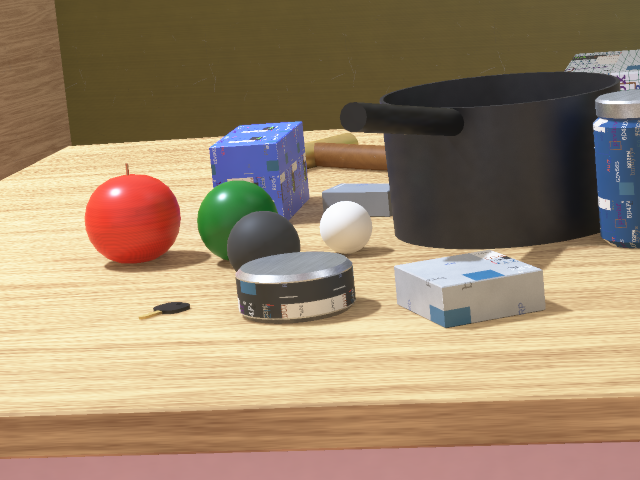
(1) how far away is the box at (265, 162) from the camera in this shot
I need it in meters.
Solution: about 1.76 m
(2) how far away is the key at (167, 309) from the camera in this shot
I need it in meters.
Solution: about 1.47 m
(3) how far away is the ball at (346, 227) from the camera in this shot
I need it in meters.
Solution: about 1.60 m
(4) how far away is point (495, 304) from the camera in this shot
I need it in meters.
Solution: about 1.36 m
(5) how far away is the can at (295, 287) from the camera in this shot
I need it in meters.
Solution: about 1.40 m
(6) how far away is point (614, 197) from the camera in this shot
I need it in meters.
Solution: about 1.54 m
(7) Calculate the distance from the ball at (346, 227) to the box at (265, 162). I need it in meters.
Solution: about 0.18 m
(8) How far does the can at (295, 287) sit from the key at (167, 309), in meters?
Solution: about 0.12 m
